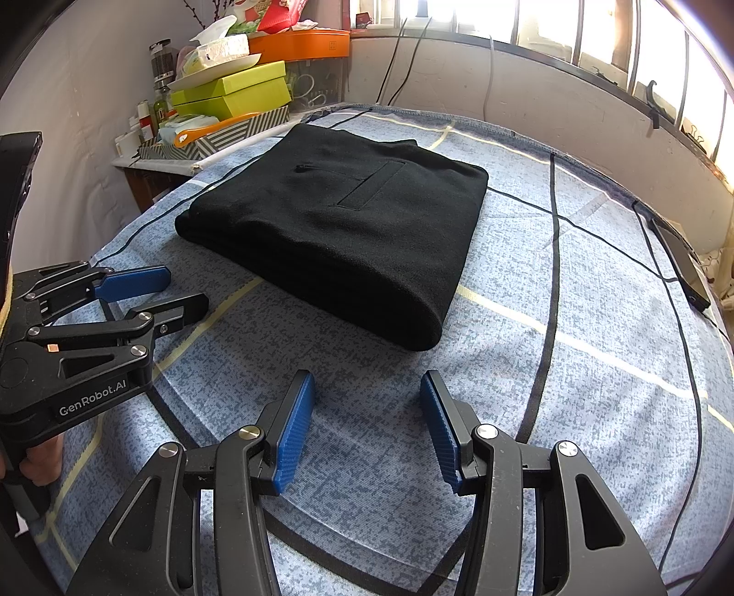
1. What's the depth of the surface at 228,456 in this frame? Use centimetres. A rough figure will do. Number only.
6
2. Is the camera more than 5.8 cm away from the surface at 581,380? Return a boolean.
true
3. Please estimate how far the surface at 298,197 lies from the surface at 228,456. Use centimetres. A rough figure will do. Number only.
17
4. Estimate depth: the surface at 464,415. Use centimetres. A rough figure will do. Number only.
9
